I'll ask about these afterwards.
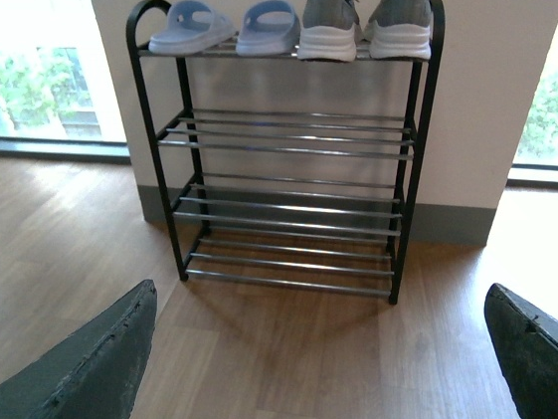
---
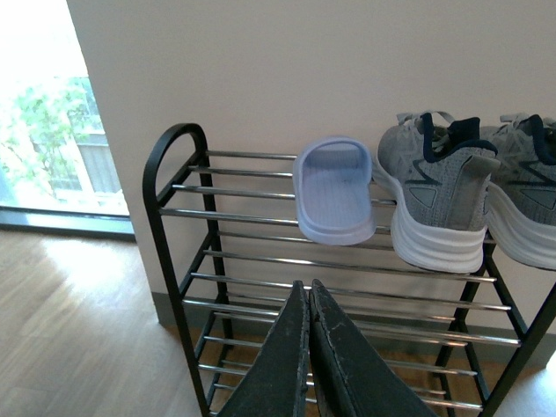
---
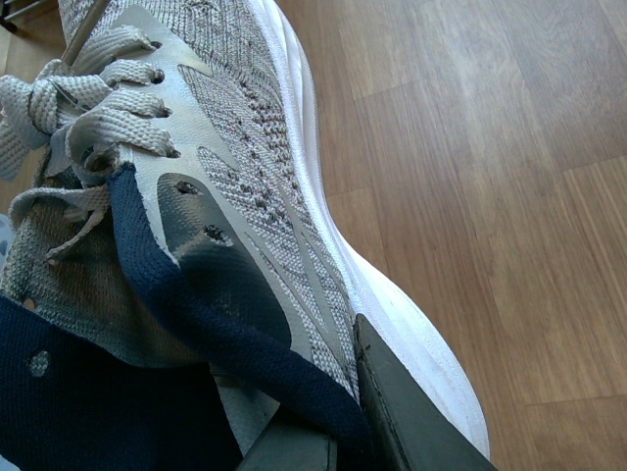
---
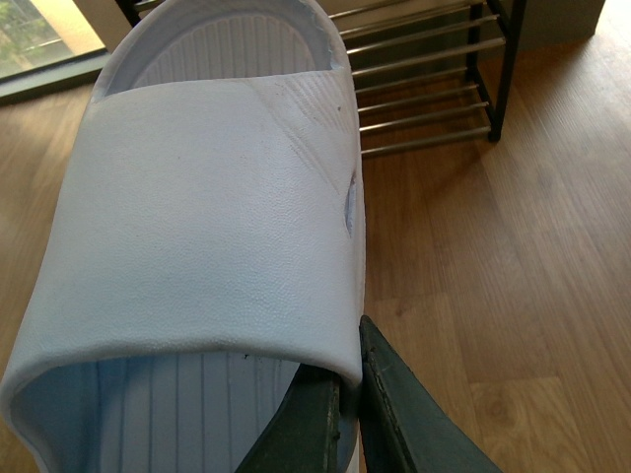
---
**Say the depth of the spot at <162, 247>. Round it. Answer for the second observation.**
48cm

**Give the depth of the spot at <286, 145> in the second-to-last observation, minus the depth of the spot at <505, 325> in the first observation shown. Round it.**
3cm

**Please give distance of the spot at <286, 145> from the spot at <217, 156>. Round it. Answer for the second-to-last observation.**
4cm

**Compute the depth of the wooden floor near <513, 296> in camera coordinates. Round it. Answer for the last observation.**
51cm

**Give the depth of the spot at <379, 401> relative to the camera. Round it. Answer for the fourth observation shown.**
7cm

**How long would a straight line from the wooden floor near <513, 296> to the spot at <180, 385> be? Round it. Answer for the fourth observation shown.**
49cm

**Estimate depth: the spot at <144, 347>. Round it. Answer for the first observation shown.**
9cm

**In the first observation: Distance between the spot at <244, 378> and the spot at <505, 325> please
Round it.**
76cm

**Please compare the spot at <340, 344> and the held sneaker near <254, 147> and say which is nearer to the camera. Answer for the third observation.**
the spot at <340, 344>

